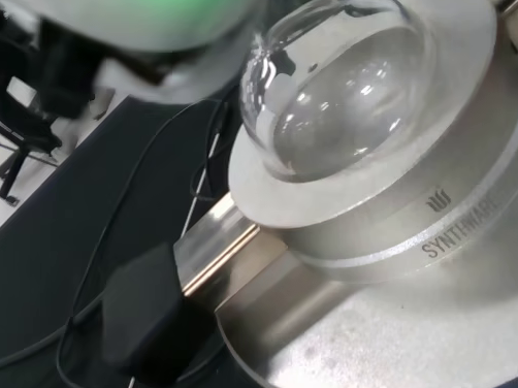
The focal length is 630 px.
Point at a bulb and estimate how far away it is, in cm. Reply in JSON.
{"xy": [336, 76], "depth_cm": 14.6}
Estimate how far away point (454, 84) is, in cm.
13.2
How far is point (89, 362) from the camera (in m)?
0.424
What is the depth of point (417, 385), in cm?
13.4
